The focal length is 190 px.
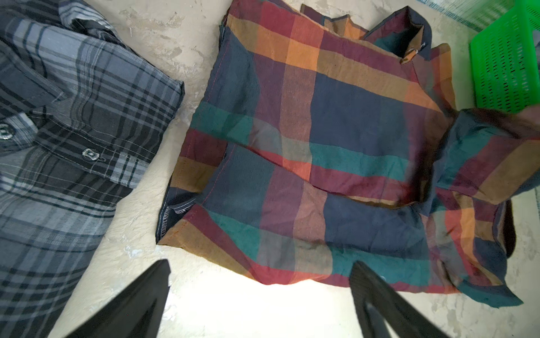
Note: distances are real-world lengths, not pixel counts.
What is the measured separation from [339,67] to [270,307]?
34.5cm

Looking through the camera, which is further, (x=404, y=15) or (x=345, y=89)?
(x=404, y=15)

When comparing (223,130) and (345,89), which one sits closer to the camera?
(223,130)

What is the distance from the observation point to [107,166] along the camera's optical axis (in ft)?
0.583

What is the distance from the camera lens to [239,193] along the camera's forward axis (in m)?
0.208

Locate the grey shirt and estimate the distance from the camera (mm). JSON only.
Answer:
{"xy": [73, 117], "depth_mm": 174}

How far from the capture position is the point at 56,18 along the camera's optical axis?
0.183 m

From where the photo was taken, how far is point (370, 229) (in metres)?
0.282

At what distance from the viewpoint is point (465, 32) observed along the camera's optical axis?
1.570 feet

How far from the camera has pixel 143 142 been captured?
19.3 centimetres

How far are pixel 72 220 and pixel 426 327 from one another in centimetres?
23.4

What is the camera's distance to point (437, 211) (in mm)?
323

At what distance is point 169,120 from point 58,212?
0.392 feet

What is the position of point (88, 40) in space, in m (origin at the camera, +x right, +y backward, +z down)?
(-0.150, -0.166, -0.102)

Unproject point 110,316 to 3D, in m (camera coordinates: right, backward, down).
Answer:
(-0.045, -0.057, 0.044)

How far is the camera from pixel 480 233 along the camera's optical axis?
34.8 centimetres

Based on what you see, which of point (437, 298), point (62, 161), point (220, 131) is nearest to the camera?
point (62, 161)

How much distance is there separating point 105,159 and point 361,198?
1.075 ft
